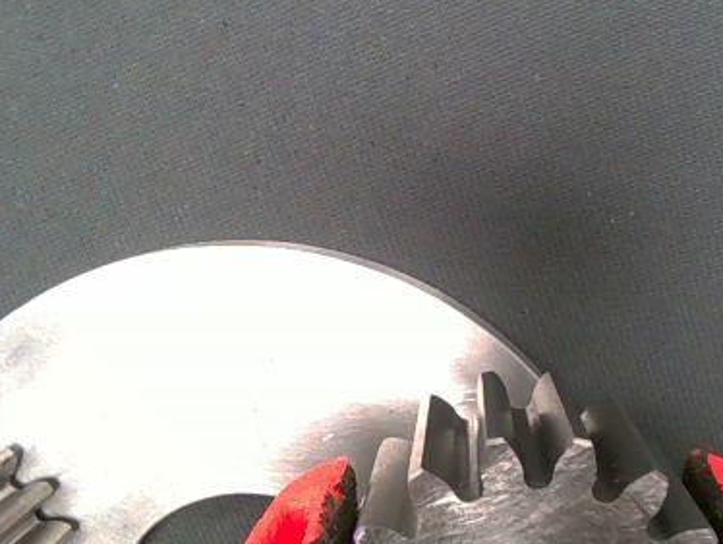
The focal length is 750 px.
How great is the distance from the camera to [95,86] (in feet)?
0.441

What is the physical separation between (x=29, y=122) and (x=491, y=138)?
8.0 cm

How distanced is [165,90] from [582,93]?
0.233 feet

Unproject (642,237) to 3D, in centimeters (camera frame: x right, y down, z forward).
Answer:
(4.9, -0.6, 12.6)

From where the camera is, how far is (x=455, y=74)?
126 millimetres

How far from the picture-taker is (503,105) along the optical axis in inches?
4.96

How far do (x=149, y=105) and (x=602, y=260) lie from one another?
82 mm

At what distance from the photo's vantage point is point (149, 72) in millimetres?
133

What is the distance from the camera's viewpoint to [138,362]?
0.440ft

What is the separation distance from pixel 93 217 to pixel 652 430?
0.350ft

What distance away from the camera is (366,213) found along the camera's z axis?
0.131 meters

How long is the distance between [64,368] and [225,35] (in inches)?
2.50

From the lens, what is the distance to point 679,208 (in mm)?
124

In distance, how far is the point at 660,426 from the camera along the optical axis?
13.0 centimetres

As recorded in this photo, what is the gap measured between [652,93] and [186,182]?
81 mm

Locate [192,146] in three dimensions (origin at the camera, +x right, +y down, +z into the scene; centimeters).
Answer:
(-2.9, -2.1, 13.4)

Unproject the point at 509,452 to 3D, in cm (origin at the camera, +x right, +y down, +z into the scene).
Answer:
(1.5, 1.8, 7.4)

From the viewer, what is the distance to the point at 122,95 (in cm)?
13.4
